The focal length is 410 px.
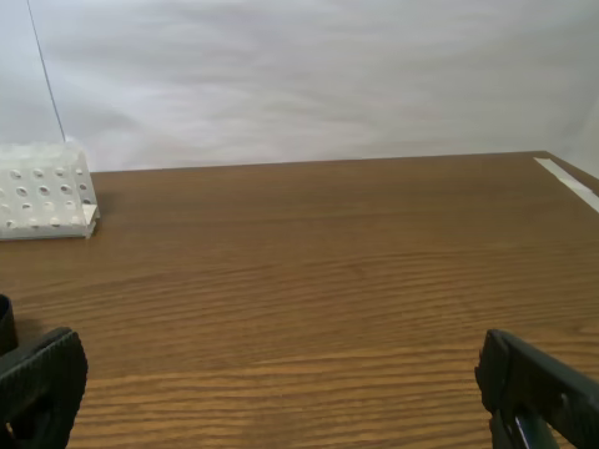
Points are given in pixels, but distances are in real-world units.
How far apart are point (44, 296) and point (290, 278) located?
0.755 ft

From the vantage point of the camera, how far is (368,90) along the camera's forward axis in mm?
608

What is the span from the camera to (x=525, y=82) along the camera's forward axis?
0.656 metres

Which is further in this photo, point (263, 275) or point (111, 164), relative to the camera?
point (111, 164)

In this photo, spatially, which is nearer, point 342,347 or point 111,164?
point 342,347

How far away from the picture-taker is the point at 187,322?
1.137 ft

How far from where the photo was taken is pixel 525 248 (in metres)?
0.466

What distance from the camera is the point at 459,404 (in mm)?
292

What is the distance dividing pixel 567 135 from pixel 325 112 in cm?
44.0

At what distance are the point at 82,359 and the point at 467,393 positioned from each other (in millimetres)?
283

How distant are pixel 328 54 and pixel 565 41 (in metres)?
0.368

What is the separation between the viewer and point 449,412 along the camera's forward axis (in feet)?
0.941

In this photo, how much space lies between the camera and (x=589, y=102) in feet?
2.296

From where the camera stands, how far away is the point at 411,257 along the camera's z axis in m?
0.442

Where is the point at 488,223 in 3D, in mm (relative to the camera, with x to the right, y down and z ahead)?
(231, -1, 511)

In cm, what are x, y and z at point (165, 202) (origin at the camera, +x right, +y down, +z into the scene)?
(-17.4, -2.8, 52.1)

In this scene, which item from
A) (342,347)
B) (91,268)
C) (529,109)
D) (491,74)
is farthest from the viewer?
(529,109)

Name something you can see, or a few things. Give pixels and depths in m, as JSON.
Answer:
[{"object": "white wall", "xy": [295, 75], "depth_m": 0.576}]
